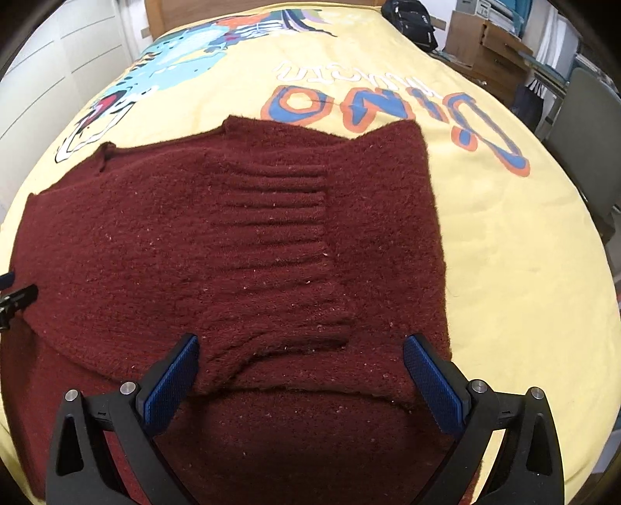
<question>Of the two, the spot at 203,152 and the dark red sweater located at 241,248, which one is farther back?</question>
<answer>spot at 203,152</answer>
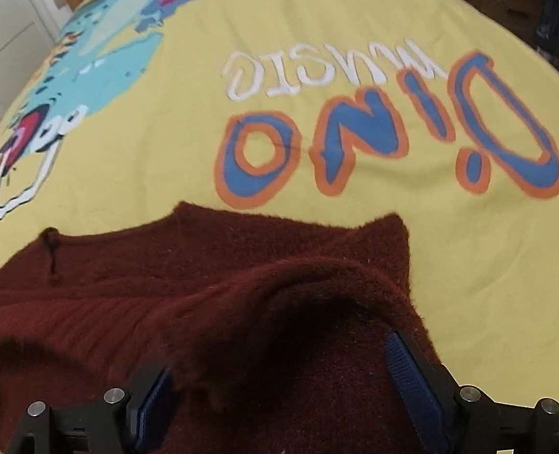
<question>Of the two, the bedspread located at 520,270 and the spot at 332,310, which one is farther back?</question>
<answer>bedspread located at 520,270</answer>
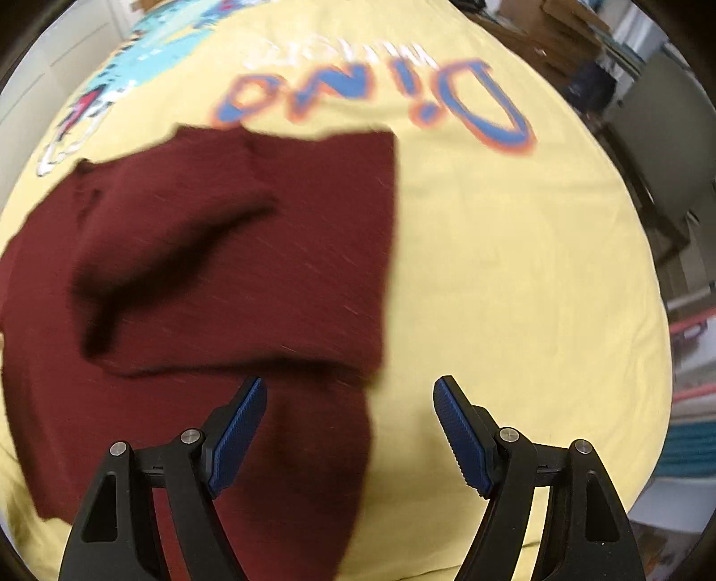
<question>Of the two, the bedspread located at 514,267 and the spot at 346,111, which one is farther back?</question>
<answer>spot at 346,111</answer>
